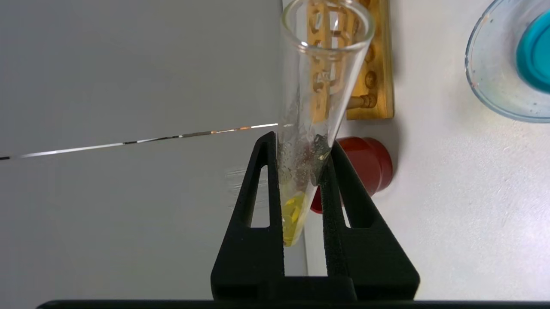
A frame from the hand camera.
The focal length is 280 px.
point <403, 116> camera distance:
30 centimeters
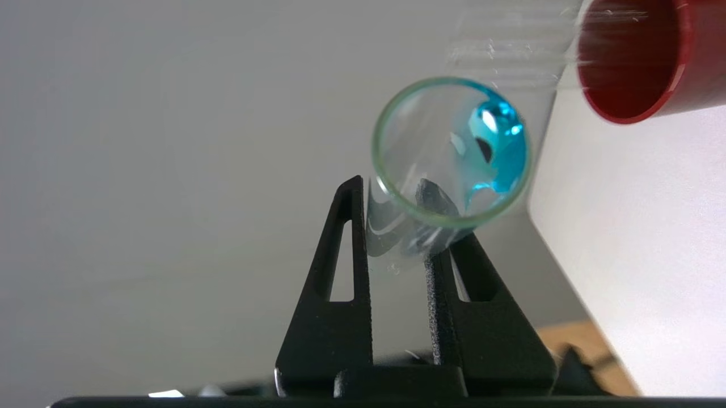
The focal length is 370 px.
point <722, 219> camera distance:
26 centimeters
